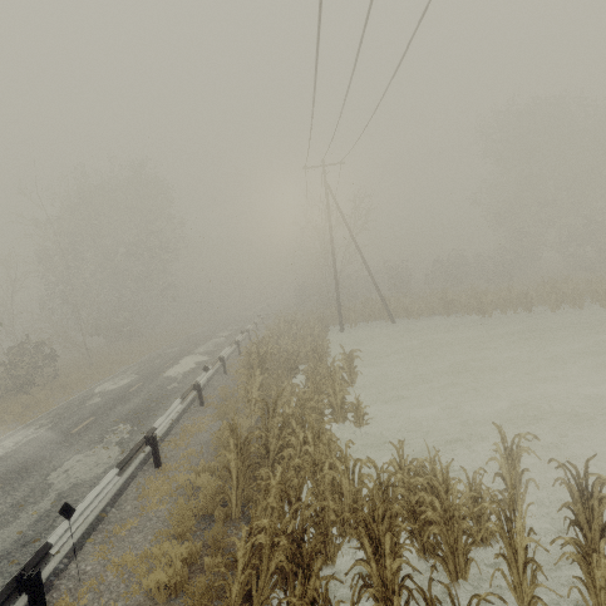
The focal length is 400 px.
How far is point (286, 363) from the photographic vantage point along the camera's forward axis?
18547mm

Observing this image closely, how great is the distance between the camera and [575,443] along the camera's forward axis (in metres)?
10.6

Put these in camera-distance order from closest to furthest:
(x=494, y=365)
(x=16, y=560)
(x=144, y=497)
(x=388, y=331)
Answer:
(x=16, y=560) < (x=144, y=497) < (x=494, y=365) < (x=388, y=331)

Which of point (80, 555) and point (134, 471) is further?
point (134, 471)

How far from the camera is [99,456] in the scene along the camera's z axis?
1165 centimetres

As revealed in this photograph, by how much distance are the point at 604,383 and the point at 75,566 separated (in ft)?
50.8

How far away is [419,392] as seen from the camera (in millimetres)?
15827

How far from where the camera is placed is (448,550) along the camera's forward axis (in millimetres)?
6290

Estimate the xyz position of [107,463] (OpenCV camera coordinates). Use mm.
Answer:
(-5557, 4506, 11091)

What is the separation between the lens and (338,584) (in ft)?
22.6

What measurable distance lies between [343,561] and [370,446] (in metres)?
4.65

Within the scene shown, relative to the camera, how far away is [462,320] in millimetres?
27359

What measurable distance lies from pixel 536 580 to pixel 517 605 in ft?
2.08

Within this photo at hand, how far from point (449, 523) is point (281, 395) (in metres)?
7.54

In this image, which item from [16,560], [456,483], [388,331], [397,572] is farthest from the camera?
[388,331]

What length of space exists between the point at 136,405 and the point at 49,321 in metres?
17.8

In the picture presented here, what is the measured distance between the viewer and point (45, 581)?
675 centimetres

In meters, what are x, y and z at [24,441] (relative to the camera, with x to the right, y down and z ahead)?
(-10.17, 5.01, 13.98)

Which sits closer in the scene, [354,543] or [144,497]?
[354,543]

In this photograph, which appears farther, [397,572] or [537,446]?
[537,446]
